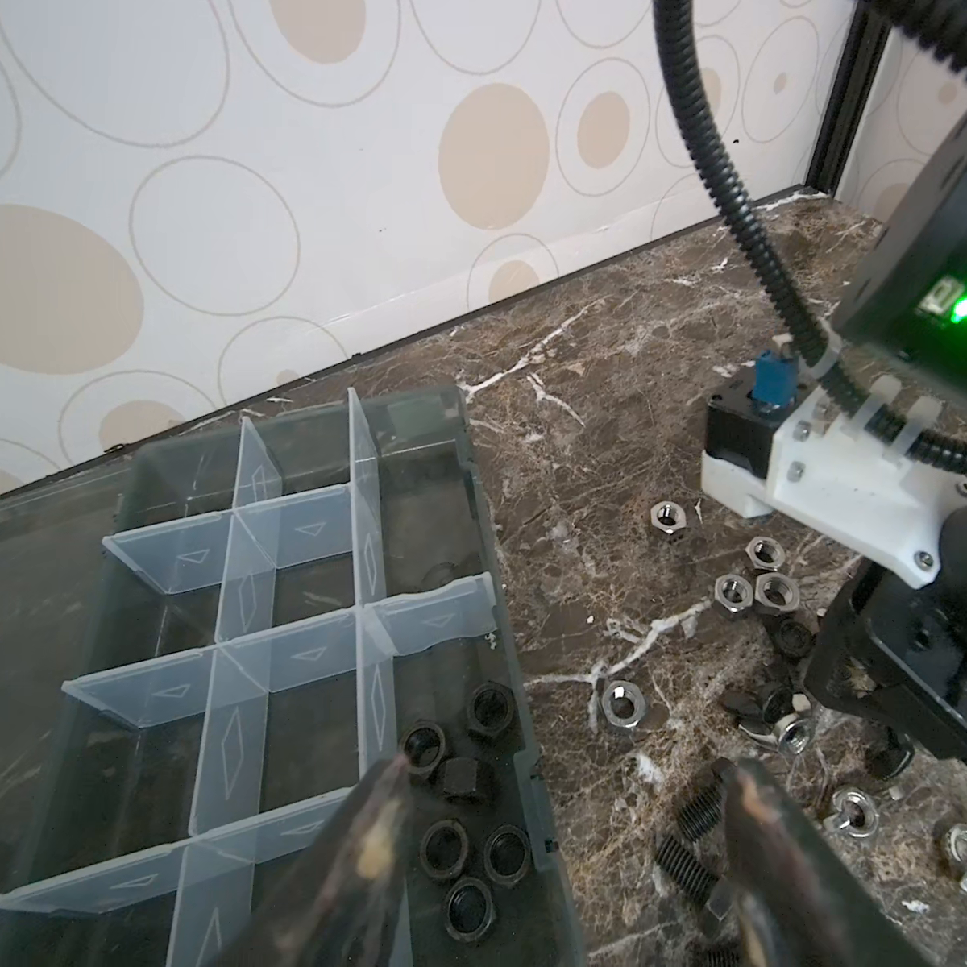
Q: How much more forward travel do the fingers need to be level with the silver nut at x=774, y=586?
A: 7.4 inches
Q: How far is the black screw at x=693, y=877 beyond where the jaws currently end, along the gripper axis?
A: 2.7 inches
Q: How much does the wrist need to advance for the fingertips to be even with the black nut at x=488, y=713?
A: 5.0 inches
